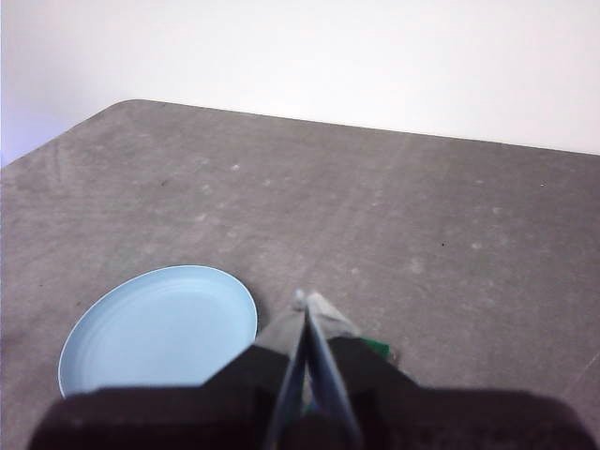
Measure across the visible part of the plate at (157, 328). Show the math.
Physical size ~ 19.4 cm
Edges: (68, 335), (257, 319)
Size in pixels = sqrt((257 - 68)**2 + (335 - 319)**2) = 190 px
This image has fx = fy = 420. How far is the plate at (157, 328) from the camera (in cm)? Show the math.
Depth = focal length * physical size / size in pixels = 420 * 19.4 / 190 = 42.9 cm
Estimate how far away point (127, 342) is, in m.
0.459
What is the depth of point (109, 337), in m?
0.461
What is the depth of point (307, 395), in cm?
23.5
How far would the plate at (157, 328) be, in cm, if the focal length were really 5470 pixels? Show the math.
Depth = focal length * physical size / size in pixels = 5470 * 19.4 / 190 = 558.5 cm
